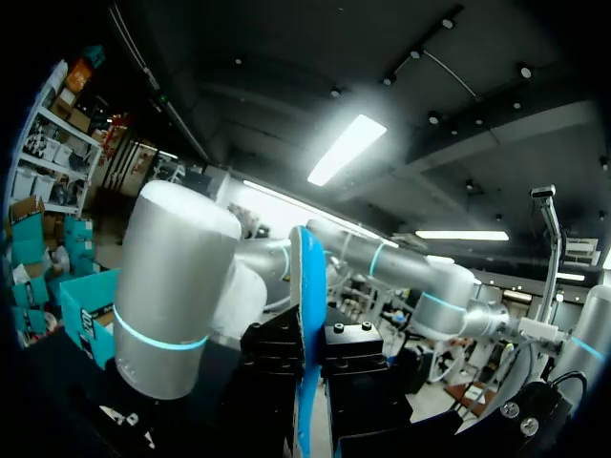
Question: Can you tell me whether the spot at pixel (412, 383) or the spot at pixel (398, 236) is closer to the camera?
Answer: The spot at pixel (412, 383)

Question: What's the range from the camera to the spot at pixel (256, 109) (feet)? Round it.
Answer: 8 ft

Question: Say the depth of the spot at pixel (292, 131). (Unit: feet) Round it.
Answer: 10 ft

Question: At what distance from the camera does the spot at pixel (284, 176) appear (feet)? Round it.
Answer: 15 ft

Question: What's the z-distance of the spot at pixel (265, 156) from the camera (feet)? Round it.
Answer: 13 ft

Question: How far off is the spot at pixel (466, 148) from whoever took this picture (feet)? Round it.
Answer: 5 ft

